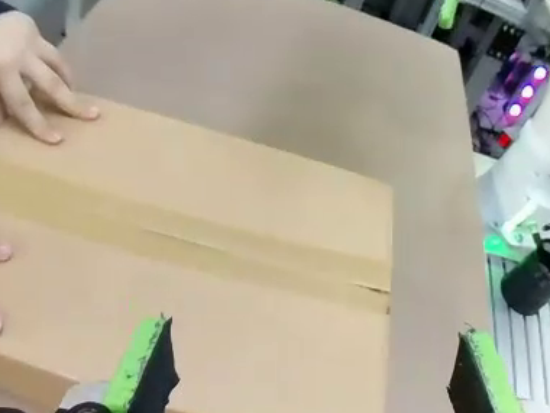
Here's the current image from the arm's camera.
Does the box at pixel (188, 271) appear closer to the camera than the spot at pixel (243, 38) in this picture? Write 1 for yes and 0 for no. 1
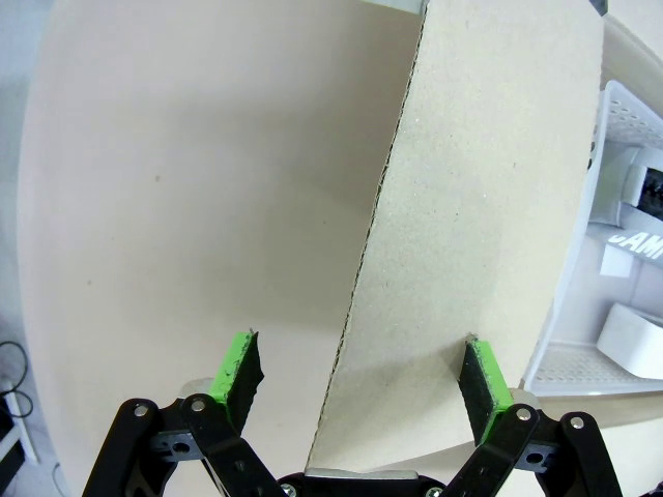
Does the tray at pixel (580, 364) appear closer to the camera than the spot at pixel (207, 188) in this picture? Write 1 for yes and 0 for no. 0
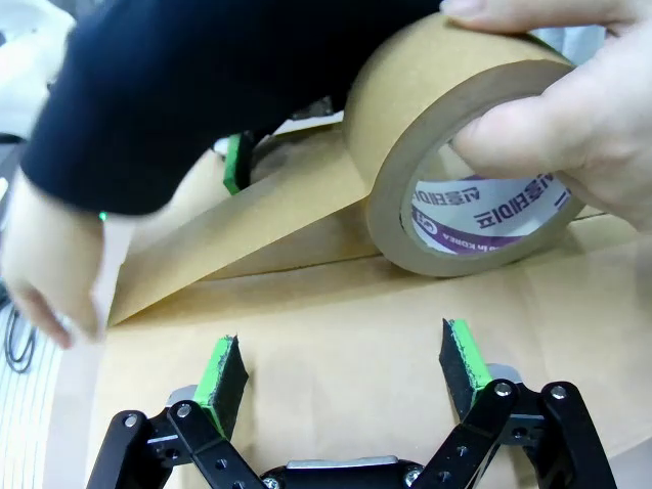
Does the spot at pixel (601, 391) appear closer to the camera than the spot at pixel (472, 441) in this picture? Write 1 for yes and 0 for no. 0
